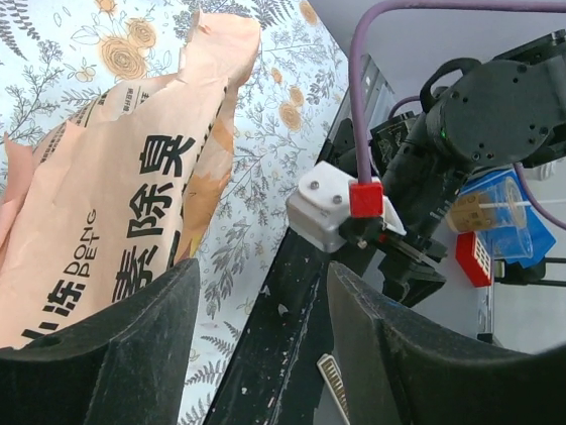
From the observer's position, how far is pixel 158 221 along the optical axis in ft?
0.496

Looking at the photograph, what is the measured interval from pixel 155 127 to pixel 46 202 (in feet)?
0.218

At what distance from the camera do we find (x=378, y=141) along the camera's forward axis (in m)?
0.468

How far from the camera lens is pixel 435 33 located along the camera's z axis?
0.667 meters

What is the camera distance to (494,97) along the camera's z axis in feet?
0.756

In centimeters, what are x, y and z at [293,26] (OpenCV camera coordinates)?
(1.4, -26.7, 57.4)

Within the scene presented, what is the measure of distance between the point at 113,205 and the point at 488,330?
833mm

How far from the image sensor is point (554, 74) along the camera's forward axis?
0.250 meters

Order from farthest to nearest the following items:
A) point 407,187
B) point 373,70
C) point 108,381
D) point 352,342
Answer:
point 373,70 → point 407,187 → point 352,342 → point 108,381

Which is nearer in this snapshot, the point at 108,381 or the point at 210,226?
the point at 108,381

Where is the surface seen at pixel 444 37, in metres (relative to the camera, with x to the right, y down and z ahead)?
(0.266, -0.288, 0.667)

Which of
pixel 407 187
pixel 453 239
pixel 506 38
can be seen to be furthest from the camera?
pixel 453 239

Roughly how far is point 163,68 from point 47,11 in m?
0.104

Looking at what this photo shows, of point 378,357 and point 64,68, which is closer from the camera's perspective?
point 378,357

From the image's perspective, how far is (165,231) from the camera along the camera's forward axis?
0.148 m

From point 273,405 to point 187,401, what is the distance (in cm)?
9.8

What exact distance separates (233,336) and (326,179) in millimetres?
182

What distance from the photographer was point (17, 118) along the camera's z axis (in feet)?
0.891

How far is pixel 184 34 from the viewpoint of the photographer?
41.2cm

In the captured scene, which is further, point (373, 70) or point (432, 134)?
point (373, 70)

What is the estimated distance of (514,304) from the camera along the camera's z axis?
233.1cm

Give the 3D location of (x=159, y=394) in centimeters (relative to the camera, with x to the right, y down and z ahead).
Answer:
(-3.1, 4.5, 9.6)

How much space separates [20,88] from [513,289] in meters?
2.682
